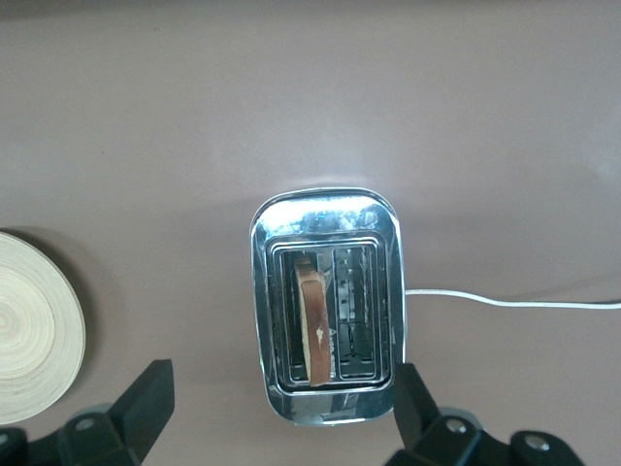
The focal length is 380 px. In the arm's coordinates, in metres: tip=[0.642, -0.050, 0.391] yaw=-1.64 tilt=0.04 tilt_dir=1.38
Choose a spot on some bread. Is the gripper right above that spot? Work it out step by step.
Bread: pixel (311, 282)
Spot straight below the gripper: (307, 274)
Gap right in the image ≈ 0.004 m
Gap up in the image ≈ -0.005 m
Image right, in the arm's axes = (cos(yaw), sin(yaw)) = (cos(-1.64), sin(-1.64)) = (-0.069, -0.998)
Image up, in the arm's axes = (-sin(yaw), cos(yaw)) = (0.998, -0.069)
Move = gap right × image right + gap up × image up = 0.004 × (-0.069, -0.998) + (-0.005) × (0.998, -0.069) = (-0.005, -0.004) m
Target = tip + move = (0.642, -0.050) + (-0.005, -0.004) = (0.637, -0.054) m
Distance to move = √((-0.005)² + (-0.004)²) = 0.006 m
Lined up (within 0.02 m)? 0.006 < 0.02, so yes
